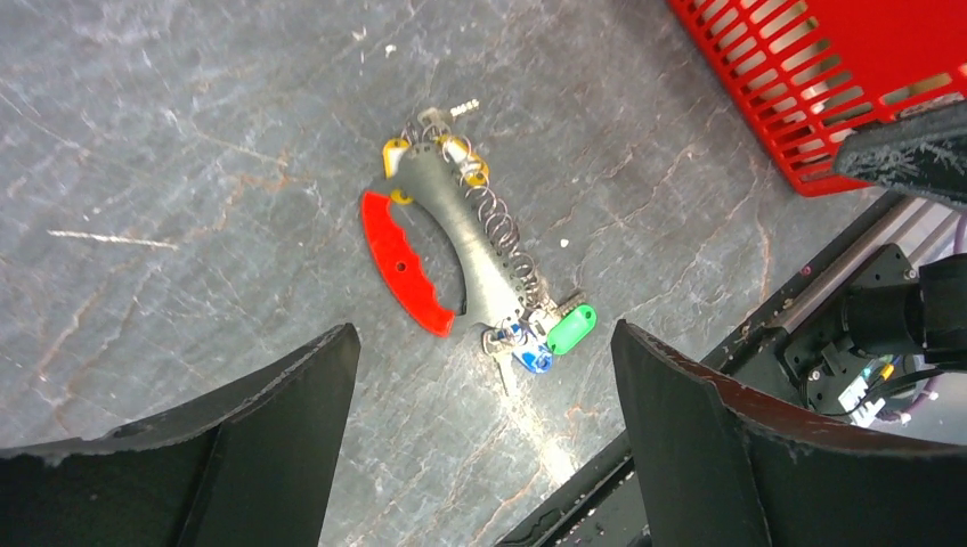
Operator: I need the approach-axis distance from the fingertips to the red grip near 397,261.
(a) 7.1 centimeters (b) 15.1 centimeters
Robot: (b) 15.1 centimeters
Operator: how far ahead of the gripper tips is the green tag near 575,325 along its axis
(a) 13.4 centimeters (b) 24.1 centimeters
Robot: (a) 13.4 centimeters
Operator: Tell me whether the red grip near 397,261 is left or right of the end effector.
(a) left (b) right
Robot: (a) left
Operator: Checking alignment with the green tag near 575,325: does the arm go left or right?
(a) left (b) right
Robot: (b) right
